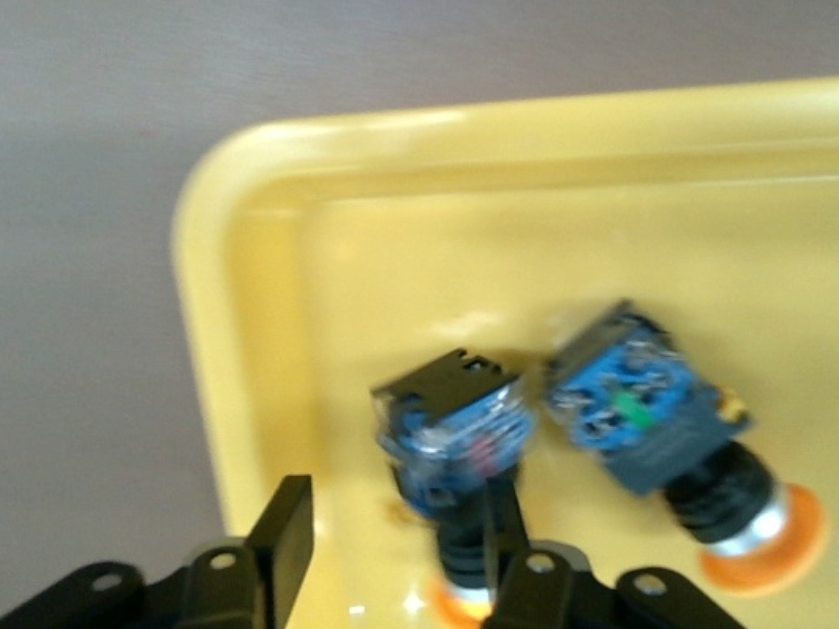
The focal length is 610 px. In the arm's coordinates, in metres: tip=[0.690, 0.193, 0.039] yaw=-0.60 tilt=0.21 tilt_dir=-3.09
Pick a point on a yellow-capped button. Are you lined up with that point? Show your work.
Yellow-capped button: at (454, 430)
Spot straight below the gripper: (406, 497)
Gap right in the image: about 0.014 m
Gap up in the image: about 0.023 m
Image right, in the arm's axes = (cos(yaw), sin(yaw)) = (cos(-0.60), sin(-0.60)) = (0.825, -0.565)
Image up, in the arm's axes = (-sin(yaw), cos(yaw)) = (0.565, 0.825)
Move = gap right * image right + gap up * image up = 0.014 * (0.825, -0.565) + 0.023 * (0.565, 0.825) = (0.025, 0.011) m
Goal = tip + move = (0.690, 0.193) + (0.025, 0.011) = (0.715, 0.204) m
Distance to move = sqrt(0.025^2 + 0.011^2) = 0.027 m
Lined up (within 0.02 m)? 0.027 >= 0.02, so no
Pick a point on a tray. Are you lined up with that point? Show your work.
Tray: at (643, 239)
Spot straight below the gripper: (406, 497)
Gap right in the image: about 0.064 m
Gap up in the image: about 0.069 m
Image right, in the arm's axes = (cos(yaw), sin(yaw)) = (cos(-0.60), sin(-0.60)) = (0.825, -0.565)
Image up, in the arm's axes = (-sin(yaw), cos(yaw)) = (0.565, 0.825)
Move = gap right * image right + gap up * image up = 0.064 * (0.825, -0.565) + 0.069 * (0.565, 0.825) = (0.092, 0.021) m
Goal = tip + move = (0.690, 0.193) + (0.092, 0.021) = (0.782, 0.214) m
Distance to move = sqrt(0.092^2 + 0.021^2) = 0.094 m
Lined up (within 0.02 m)? 0.094 >= 0.02, so no
